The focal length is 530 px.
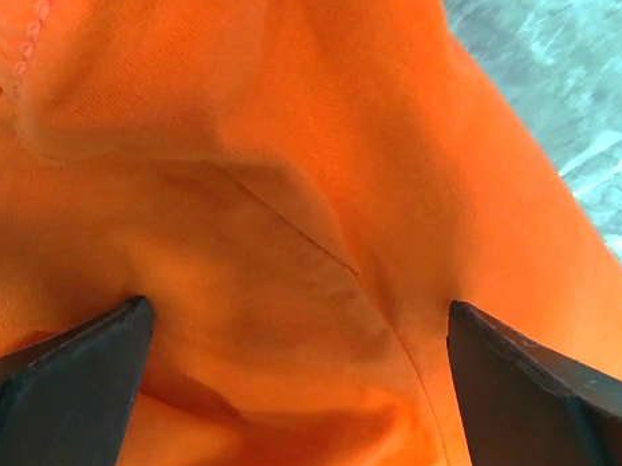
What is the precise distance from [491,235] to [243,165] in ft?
0.235

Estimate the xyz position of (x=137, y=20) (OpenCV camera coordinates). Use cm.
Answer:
(-3.4, -4.2, 10.5)

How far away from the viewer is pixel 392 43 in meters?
0.118

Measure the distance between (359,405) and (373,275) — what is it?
4.8 cm

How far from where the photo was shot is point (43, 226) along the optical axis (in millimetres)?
123

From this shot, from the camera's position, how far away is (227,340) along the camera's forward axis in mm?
151

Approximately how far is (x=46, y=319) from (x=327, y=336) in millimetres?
76

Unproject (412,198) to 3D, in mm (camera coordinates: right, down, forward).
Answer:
(26, -9, 137)

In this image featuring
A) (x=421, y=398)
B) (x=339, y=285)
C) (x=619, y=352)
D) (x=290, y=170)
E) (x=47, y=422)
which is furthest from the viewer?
(x=619, y=352)

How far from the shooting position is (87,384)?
11.1cm

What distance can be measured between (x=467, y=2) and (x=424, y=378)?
11.2 centimetres

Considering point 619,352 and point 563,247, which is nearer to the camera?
point 563,247

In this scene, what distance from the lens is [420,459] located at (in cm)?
19.2

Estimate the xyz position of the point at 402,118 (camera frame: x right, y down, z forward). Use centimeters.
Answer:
(2.2, -2.7, 12.7)

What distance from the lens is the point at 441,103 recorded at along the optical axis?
127mm

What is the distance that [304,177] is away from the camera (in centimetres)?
13.1

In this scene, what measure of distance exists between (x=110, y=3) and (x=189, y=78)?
20 millimetres

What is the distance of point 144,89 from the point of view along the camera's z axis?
0.109 m

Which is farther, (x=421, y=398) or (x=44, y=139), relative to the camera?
(x=421, y=398)

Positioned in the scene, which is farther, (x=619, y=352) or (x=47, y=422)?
(x=619, y=352)

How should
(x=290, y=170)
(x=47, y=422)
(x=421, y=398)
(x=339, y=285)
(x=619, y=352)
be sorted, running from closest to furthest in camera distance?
(x=47, y=422), (x=290, y=170), (x=339, y=285), (x=421, y=398), (x=619, y=352)

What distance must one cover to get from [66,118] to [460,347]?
0.106m

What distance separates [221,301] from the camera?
0.146 metres
